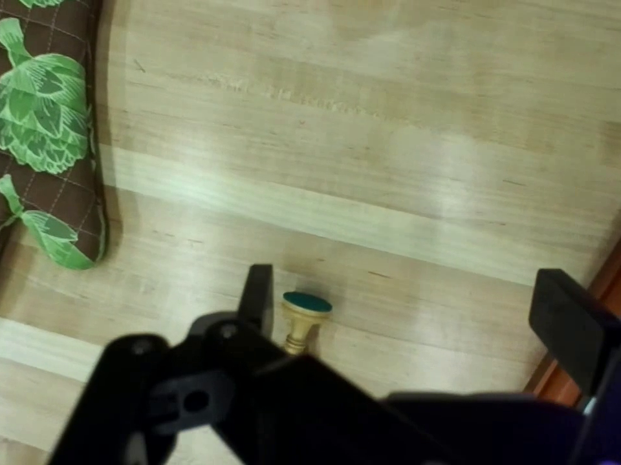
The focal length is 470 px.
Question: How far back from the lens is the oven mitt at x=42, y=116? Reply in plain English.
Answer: Close to 29.3 cm.

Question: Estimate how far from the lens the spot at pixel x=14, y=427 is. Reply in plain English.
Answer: Close to 32.8 cm.

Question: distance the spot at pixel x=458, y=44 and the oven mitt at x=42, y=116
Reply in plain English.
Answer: That's roughly 25.6 cm.

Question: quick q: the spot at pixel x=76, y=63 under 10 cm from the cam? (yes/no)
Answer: no

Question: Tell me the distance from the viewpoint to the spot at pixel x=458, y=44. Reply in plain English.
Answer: Roughly 28.4 cm from the viewpoint.

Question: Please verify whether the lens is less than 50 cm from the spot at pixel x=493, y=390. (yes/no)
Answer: yes

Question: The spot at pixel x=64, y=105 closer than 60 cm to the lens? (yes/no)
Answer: yes

